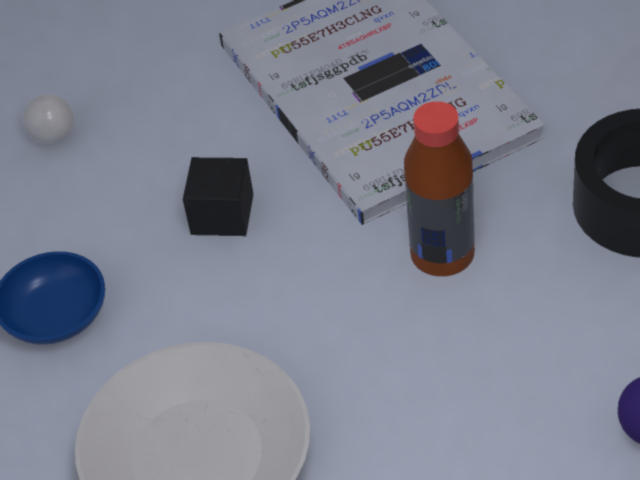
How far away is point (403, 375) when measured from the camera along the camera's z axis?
43.64 inches

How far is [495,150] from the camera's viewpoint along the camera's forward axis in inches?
48.22

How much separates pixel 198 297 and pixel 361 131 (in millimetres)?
188

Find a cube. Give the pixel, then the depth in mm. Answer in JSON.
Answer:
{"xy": [218, 196], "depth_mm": 1175}

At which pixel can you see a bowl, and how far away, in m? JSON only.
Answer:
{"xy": [50, 297], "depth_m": 1.177}

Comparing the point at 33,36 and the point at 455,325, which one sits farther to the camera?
the point at 33,36

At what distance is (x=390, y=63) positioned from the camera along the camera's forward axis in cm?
129.0

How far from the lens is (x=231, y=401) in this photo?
1.101m

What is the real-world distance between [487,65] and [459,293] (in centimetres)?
22.0

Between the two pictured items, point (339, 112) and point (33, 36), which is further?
point (33, 36)

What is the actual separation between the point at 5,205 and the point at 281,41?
26.1 cm

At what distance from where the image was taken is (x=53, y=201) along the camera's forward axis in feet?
4.083

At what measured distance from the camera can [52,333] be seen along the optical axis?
3.788ft

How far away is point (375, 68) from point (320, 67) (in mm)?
44

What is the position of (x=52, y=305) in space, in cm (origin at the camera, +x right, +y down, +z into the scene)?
(-19.4, 4.7, 117.2)

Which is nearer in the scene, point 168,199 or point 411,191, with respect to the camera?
point 411,191

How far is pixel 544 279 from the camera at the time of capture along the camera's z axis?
1152 mm

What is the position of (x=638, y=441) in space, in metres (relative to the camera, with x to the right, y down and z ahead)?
(0.204, 0.129, 1.037)

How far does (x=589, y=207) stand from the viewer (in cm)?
115.1
